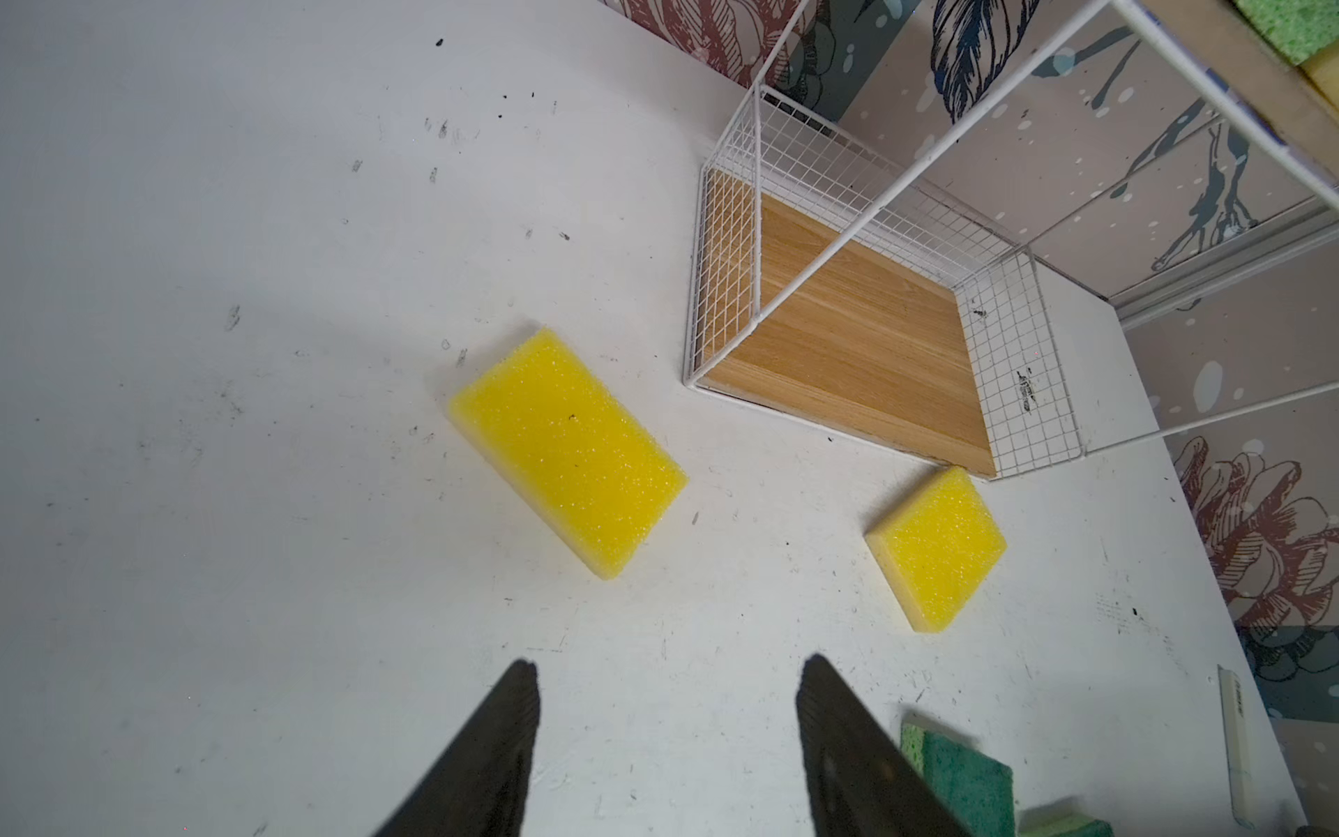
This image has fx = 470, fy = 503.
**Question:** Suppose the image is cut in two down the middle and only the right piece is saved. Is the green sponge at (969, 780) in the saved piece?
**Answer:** yes

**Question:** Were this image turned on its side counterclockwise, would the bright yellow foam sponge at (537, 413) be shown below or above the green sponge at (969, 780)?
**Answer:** below

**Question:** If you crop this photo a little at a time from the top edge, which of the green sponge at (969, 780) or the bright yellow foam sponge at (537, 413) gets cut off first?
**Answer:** the bright yellow foam sponge

